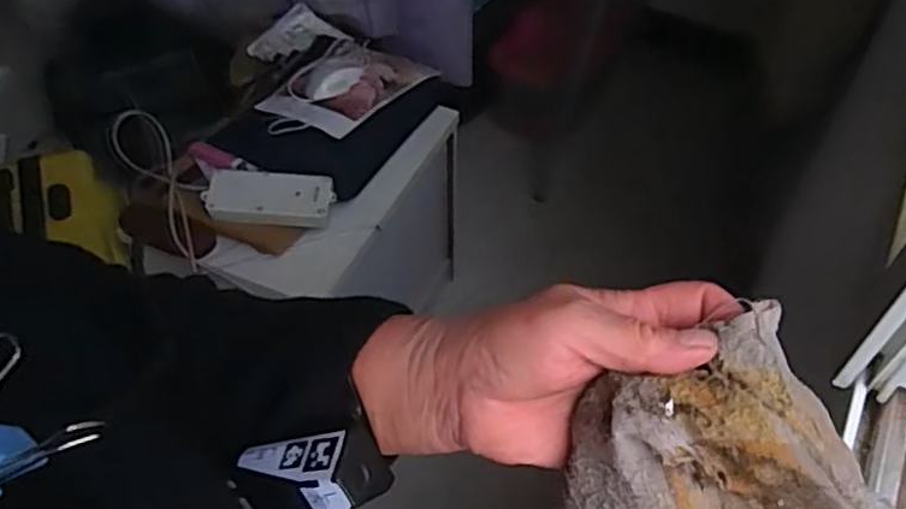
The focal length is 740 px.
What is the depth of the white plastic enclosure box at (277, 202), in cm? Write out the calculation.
Endpoints: (202, 193), (335, 203)
Physical size ≈ 19.8 cm
Size in pixels = √((335 − 202)² + (203 − 193)²) = 133 px
Distance from the camera = focal length × physical size ÷ size in pixels = 740 × 19.8 ÷ 133 = 110.2 cm
